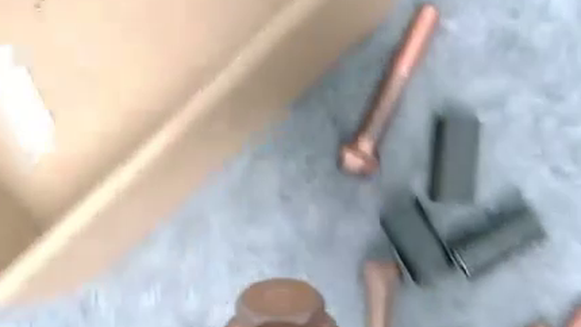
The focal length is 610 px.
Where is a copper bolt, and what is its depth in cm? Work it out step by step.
Pixel: (358, 158)
Opposite edges: (352, 173), (434, 9)
Size in the image = √((434 - 352)² + (173 - 9)²) = 183 px
Physical size ≈ 6.3 cm
Depth = focal length × physical size / size in the image = 610 × 6.3 / 183 = 21.0 cm
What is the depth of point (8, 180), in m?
0.235
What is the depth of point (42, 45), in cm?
22.6
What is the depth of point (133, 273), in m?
0.241
